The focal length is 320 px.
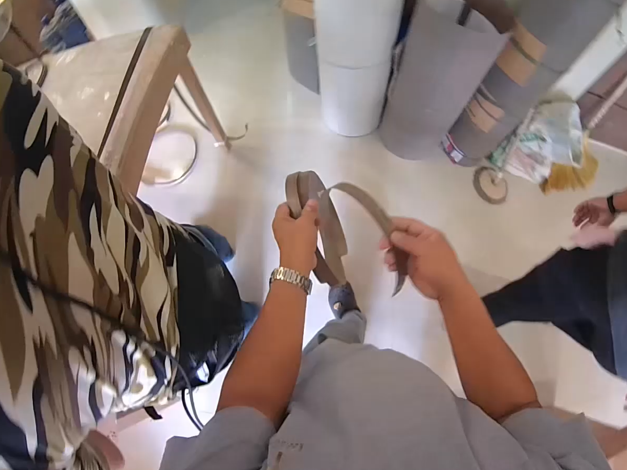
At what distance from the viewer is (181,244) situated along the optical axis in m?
0.501

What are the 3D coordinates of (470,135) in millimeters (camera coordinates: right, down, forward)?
(697, -449, 1277)

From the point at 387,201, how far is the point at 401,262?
3.298 ft

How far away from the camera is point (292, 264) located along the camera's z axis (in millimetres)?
469

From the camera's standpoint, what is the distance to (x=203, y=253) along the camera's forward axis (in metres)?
0.521

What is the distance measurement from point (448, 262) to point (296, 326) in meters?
0.227

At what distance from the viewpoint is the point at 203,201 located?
4.872ft

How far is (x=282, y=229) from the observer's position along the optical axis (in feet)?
1.633

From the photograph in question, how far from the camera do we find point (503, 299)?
0.885m

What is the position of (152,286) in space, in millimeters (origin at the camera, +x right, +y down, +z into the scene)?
(-216, 69, 391)

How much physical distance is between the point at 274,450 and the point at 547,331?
1.714 meters

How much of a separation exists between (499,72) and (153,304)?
114.0cm

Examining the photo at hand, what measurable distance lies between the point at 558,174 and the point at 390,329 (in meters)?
1.357

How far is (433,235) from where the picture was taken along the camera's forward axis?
425 mm

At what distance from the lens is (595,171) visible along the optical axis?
1.333 meters

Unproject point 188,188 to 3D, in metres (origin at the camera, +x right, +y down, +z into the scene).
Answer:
(-0.627, -0.228, 1.517)

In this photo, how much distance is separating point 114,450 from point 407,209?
1.338 m

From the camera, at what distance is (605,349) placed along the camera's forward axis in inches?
18.49
